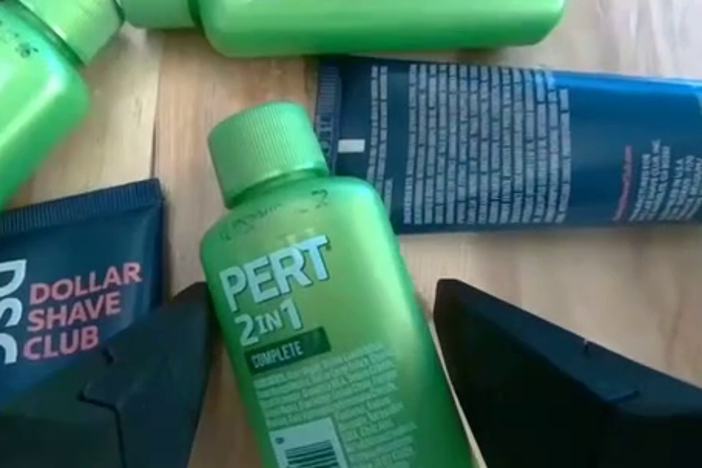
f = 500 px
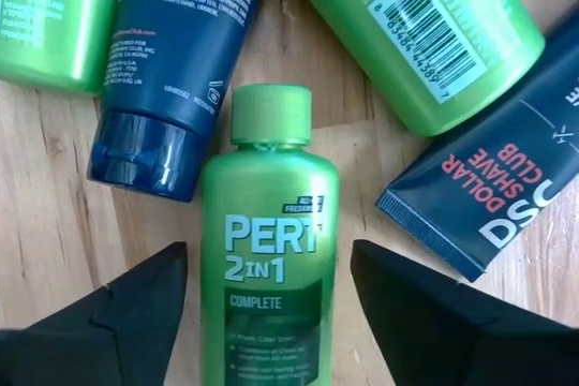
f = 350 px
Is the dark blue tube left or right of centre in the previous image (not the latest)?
Right.
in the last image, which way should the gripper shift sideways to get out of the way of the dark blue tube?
Right.
